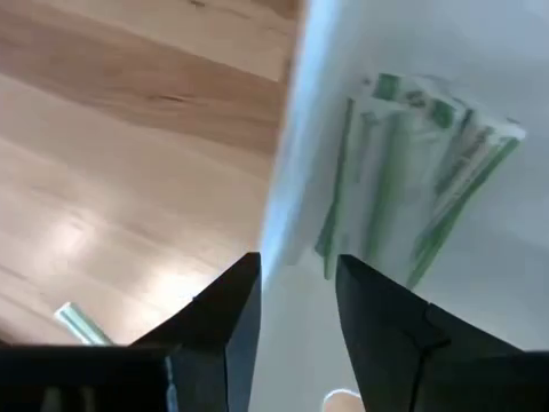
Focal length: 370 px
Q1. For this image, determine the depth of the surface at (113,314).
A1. about 29.1 centimetres

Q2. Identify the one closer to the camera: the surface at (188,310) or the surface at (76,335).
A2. the surface at (188,310)

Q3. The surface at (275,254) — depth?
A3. about 18.8 centimetres

